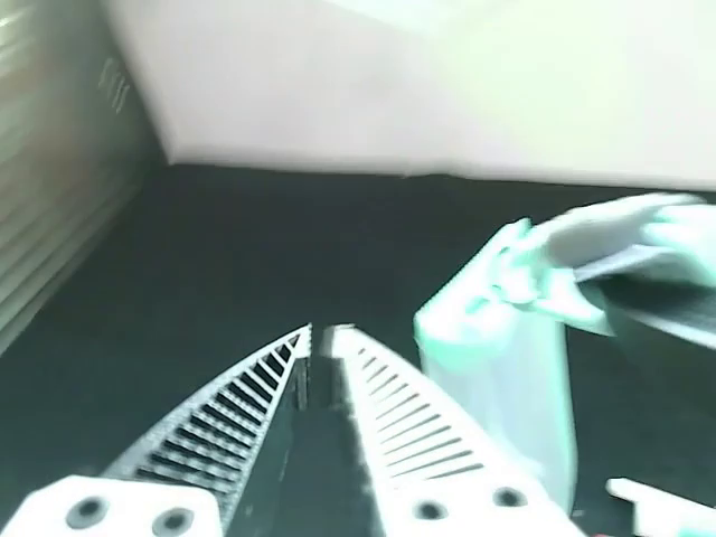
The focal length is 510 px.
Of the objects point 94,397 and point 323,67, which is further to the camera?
point 323,67

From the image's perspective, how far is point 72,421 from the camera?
1.257 ft

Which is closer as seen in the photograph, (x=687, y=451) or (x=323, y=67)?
(x=687, y=451)

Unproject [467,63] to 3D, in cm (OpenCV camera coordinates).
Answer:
(11.8, -19.4, 49.9)

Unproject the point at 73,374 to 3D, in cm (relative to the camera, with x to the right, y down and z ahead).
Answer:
(-21.7, 8.9, 40.6)

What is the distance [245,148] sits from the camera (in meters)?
0.633

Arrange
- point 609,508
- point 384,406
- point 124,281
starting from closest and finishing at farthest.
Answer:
point 384,406, point 609,508, point 124,281

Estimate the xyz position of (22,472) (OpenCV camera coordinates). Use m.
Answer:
(-0.231, 0.151, 0.363)

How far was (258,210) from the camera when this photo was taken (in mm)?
497

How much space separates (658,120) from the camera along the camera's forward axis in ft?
1.577

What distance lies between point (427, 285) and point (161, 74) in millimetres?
425

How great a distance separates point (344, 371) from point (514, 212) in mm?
401

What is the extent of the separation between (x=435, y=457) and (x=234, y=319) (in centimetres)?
35.7

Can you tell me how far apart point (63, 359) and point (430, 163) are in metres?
0.396

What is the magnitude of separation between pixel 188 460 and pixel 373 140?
1.746 feet

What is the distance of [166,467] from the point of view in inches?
3.25

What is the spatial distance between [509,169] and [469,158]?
0.157 feet

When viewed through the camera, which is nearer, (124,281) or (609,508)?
(609,508)

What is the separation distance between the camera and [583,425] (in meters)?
0.346

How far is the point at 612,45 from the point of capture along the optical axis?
17.97 inches

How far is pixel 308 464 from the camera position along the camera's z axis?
1.136ft

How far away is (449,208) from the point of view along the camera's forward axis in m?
0.481

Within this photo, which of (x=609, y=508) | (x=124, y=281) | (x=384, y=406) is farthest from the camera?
(x=124, y=281)
